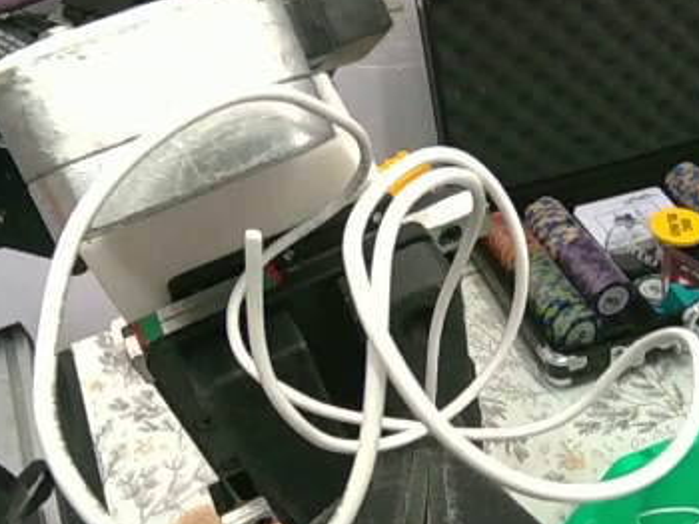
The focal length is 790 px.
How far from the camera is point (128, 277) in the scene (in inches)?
6.18

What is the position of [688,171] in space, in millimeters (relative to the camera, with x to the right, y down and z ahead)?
(314, -85, 707)

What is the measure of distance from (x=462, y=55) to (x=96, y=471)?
443mm

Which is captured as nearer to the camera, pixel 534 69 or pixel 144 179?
pixel 144 179

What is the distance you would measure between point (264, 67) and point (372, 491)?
79 mm

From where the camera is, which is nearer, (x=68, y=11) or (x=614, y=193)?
(x=68, y=11)

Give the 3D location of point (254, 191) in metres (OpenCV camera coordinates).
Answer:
(-0.018, -0.013, 0.155)

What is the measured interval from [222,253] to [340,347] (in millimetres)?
35

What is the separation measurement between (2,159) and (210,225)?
3.67 inches

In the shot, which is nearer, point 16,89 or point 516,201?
point 16,89

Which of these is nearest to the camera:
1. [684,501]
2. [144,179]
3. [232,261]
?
[144,179]

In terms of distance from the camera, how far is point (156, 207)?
0.471 ft

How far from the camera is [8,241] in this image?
0.779 ft

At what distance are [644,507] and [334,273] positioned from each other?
1.153 ft

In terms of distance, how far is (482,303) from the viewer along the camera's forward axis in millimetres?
670

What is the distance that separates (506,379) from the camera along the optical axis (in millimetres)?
593

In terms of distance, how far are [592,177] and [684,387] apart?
0.832ft

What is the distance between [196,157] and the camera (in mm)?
141

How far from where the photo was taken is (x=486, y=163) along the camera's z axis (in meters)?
0.722

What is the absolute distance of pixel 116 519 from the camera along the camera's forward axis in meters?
0.547

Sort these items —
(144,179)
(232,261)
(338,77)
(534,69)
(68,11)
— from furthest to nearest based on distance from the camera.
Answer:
(338,77) > (534,69) > (68,11) > (232,261) > (144,179)

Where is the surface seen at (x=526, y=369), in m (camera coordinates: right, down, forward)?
(0.138, 0.083, 0.598)

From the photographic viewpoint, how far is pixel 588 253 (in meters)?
0.632
